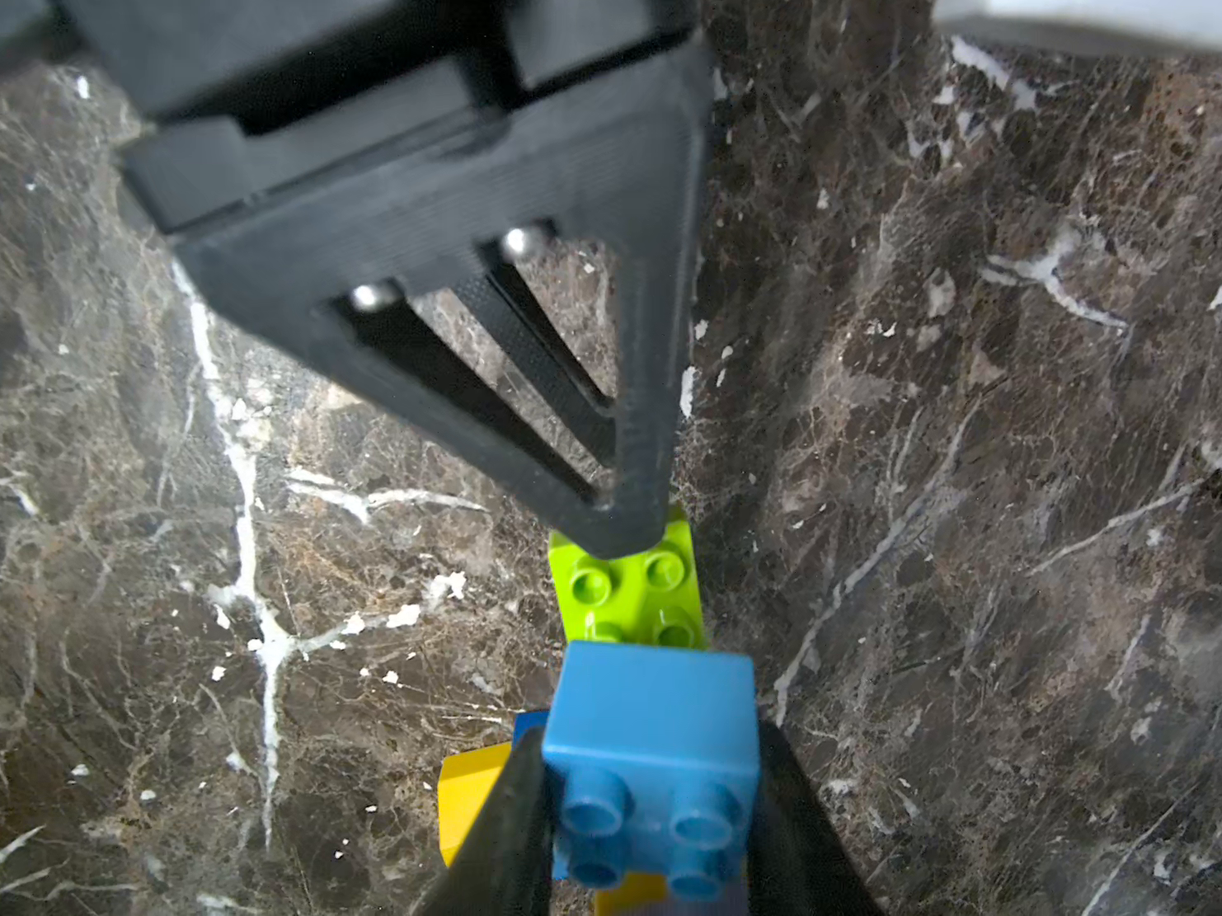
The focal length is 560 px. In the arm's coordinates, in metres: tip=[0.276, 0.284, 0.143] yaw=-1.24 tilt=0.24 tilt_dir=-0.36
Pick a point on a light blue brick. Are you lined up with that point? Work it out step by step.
Light blue brick: pixel (653, 724)
Where the gripper would land: (644, 752)
Error right in the image ~ -0.001 m
Error up in the image ~ 0.013 m
Image right, in the arm's axes = (cos(yaw), sin(yaw)) = (cos(-1.24), sin(-1.24)) = (0.325, -0.946)
Image up, in the arm's axes = (-sin(yaw), cos(yaw)) = (0.946, 0.325)
Move = error right * image right + error up * image up = -0.001 * (0.325, -0.946) + 0.013 * (0.946, 0.325) = (0.012, 0.005) m
Target = tip + move = (0.276, 0.284) + (0.012, 0.005) = (0.288, 0.289) m
Length of the move = sqrt(0.012**2 + 0.005**2) = 0.013 m
Lined up (within 0.02 m)? 0.013 < 0.02, so yes
